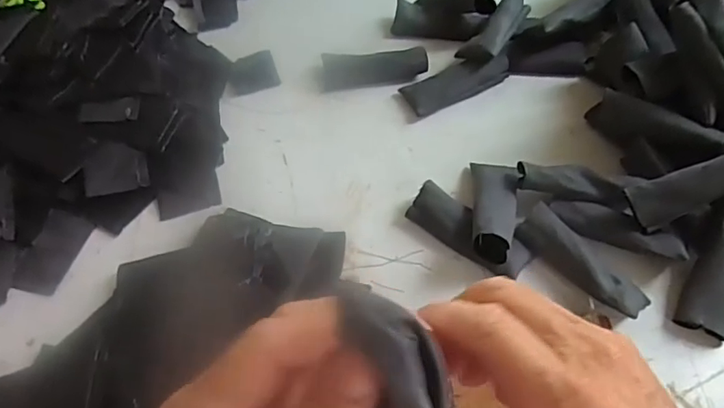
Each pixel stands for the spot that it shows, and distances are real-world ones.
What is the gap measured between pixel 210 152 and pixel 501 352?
0.404 metres

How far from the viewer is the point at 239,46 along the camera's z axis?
0.613 meters

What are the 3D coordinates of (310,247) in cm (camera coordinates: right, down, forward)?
(-4.2, 3.5, 44.0)

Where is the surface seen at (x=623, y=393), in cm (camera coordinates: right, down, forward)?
(7.8, 5.6, 16.1)

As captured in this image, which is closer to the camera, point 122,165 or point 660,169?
point 660,169

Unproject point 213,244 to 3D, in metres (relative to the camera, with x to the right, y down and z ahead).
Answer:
(-0.123, 0.034, 0.448)

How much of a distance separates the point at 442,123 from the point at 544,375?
38.7 cm

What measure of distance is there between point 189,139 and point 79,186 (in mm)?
105

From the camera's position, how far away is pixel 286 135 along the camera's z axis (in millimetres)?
534

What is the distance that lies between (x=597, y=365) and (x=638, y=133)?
356 mm

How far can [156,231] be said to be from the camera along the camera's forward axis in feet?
1.567

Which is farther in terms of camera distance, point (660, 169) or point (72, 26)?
point (72, 26)

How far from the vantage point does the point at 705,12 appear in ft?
1.333

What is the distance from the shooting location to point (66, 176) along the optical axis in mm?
479

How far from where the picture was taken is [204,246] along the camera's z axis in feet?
1.473

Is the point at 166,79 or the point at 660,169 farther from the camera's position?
the point at 166,79

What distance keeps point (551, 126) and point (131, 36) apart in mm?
426

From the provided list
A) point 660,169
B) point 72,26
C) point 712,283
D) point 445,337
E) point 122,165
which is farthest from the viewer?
point 72,26

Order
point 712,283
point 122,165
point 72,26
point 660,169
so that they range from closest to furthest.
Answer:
point 712,283, point 660,169, point 122,165, point 72,26

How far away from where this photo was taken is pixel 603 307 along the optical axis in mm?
397

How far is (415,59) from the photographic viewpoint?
553mm

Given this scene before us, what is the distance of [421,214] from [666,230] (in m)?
0.191

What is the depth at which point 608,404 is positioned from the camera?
0.500 feet
